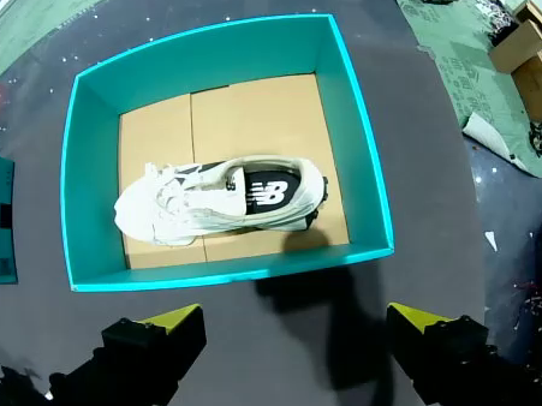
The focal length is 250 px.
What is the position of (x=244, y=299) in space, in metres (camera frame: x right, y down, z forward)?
(-0.041, 0.141, 0.354)

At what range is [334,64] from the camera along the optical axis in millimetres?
283

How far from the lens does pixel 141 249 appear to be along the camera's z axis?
0.364 meters

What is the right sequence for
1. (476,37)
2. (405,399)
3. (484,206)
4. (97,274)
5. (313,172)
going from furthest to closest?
(476,37)
(484,206)
(405,399)
(97,274)
(313,172)

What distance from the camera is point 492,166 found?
1152 millimetres

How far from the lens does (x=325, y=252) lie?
0.935 feet

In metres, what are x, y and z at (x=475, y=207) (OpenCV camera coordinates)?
(0.378, 0.002, 0.363)

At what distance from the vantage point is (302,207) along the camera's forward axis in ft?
0.858

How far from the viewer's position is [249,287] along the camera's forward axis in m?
0.356

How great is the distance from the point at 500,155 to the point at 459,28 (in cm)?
115.2

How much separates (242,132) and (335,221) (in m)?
0.195

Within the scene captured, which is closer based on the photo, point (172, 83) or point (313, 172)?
point (313, 172)

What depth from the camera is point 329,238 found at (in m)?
0.358

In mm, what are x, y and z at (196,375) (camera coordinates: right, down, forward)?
(-131, 281, 339)

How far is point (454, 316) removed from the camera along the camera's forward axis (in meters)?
0.339

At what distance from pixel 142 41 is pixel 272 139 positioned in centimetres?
38.8

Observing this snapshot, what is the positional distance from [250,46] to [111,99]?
0.798 feet

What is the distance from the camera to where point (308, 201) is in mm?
259

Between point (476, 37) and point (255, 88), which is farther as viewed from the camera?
point (476, 37)

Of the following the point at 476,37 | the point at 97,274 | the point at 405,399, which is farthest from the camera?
the point at 476,37

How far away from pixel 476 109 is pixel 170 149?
1.766 m

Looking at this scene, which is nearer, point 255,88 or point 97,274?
point 97,274
